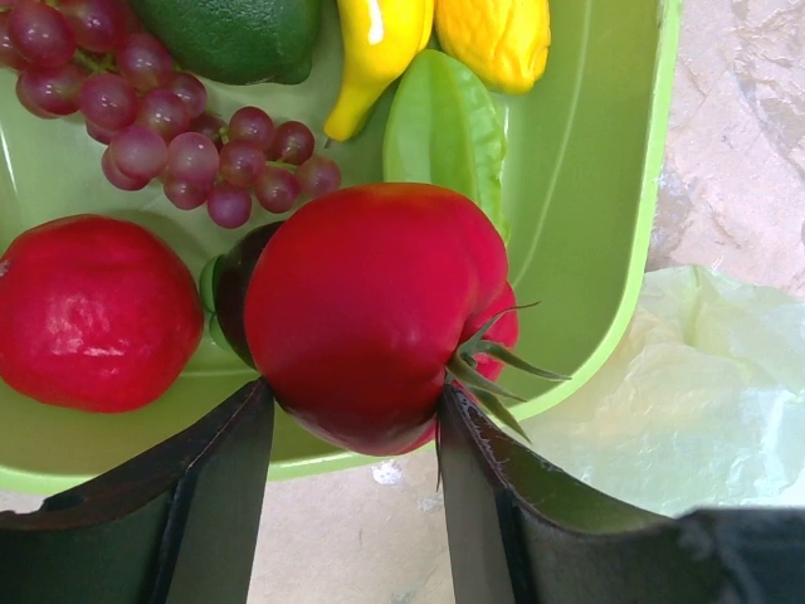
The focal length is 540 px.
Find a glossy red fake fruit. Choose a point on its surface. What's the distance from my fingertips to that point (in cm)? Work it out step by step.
Where the fingertips would meet: at (355, 395), depth ≈ 14.8 cm
Glossy red fake fruit: at (371, 308), depth ≈ 12.2 cm
Ahead = object depth - fingertip depth = 12.2 - 14.8 = -2.6 cm
Right of the fingertips ≈ 0.5 cm
Down from the fingertips ≈ -2.4 cm
Distance = √(ahead² + right² + down²) = √((-2.6)² + 0.5² + (-2.4)²) = 3.6 cm
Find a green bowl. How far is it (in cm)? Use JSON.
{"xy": [610, 227], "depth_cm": 22.3}
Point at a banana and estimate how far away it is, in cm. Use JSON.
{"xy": [377, 50], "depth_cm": 19.5}
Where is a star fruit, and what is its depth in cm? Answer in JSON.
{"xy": [444, 132], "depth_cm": 21.6}
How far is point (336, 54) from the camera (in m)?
0.227
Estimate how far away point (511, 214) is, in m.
0.272
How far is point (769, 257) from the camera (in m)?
0.338
